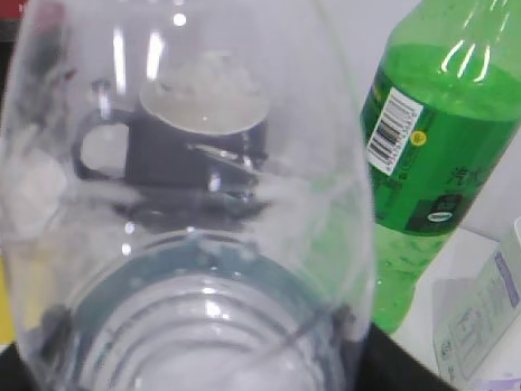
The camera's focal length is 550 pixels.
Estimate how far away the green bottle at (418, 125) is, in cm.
21.8
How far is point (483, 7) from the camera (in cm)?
19.2
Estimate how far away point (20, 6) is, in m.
0.300
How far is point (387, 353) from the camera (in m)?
0.095
